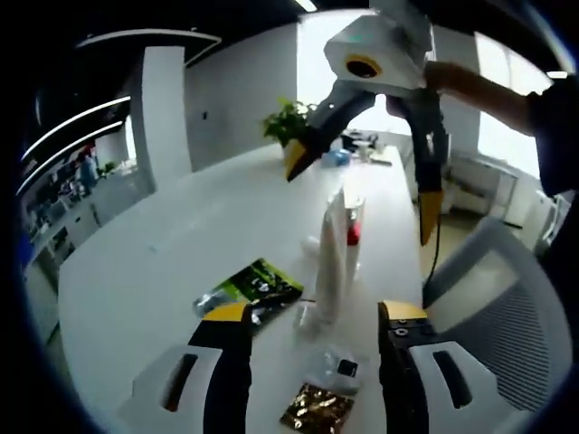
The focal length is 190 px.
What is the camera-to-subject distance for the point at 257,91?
6.893 feet

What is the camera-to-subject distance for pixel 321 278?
0.166m

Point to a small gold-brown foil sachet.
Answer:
(316, 410)

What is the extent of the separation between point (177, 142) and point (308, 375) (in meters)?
2.939

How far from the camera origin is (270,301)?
0.272 metres

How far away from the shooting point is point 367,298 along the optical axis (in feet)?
0.891

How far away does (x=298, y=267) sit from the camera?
0.339m

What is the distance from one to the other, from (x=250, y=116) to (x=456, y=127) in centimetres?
268.7

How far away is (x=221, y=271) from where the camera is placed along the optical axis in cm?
32.9

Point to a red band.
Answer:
(355, 230)

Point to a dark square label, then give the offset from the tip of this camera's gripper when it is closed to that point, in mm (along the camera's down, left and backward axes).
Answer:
(349, 367), offset (123, -52, -55)

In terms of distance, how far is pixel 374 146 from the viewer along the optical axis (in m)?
1.326

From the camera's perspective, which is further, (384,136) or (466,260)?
(384,136)

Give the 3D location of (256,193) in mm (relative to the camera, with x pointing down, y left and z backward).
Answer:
(-103, 179, -644)

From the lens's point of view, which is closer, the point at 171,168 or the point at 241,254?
the point at 241,254

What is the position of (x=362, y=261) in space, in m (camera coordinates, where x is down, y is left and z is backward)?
(0.072, -0.101, -0.344)

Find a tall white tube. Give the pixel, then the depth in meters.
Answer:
[327,262], 0.151 meters

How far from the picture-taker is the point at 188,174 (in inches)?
96.77

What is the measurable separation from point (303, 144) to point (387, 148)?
1.483 m

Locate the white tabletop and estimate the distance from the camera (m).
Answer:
(163, 262), 0.341 m

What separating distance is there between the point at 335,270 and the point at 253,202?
0.474 meters

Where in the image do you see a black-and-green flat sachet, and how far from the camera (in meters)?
(254, 285), 0.299 meters
